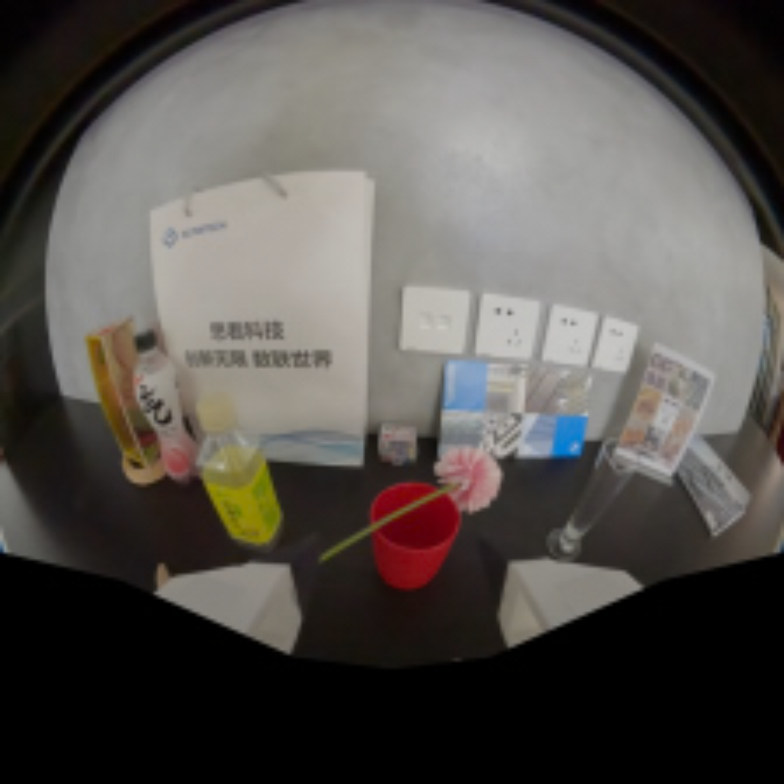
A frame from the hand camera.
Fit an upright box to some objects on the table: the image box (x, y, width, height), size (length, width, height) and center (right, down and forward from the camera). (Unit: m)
- yellow drink bottle: [196, 396, 88, 154], [0.062, 0.032, 0.170], [-0.135, 0.089, 0.240] m

